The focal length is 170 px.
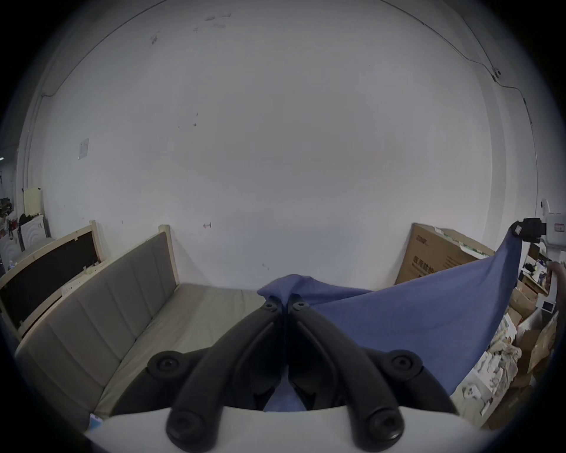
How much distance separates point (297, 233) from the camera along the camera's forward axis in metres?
0.88

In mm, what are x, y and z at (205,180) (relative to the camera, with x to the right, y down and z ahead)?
(-404, -244, 790)

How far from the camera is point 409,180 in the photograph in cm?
80.0

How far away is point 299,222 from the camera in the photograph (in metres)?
0.87

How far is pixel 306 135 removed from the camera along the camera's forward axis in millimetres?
740

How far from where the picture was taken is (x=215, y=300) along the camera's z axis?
83.6 centimetres

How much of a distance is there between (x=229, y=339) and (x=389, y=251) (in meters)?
1.13

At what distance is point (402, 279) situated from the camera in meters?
0.93

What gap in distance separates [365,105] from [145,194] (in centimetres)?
137.7

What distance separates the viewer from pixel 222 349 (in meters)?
0.05

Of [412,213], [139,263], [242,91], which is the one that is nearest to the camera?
[139,263]

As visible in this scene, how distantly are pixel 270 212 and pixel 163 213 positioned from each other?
0.65 m

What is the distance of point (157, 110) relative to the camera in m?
0.65

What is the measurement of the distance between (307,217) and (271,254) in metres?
0.28

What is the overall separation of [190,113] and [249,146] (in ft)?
1.33

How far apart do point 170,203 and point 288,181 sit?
67.8 cm

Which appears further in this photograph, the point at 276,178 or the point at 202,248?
the point at 202,248

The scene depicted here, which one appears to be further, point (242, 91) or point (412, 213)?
point (412, 213)

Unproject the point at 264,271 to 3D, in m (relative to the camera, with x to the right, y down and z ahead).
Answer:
(-0.109, 0.256, 0.945)

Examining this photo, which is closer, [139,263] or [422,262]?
[139,263]

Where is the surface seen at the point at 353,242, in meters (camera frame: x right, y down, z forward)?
(0.400, 0.086, 0.908)

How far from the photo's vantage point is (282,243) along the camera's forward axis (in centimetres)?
89.8

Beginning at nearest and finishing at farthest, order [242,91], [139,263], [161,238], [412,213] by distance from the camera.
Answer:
[139,263] → [242,91] → [161,238] → [412,213]
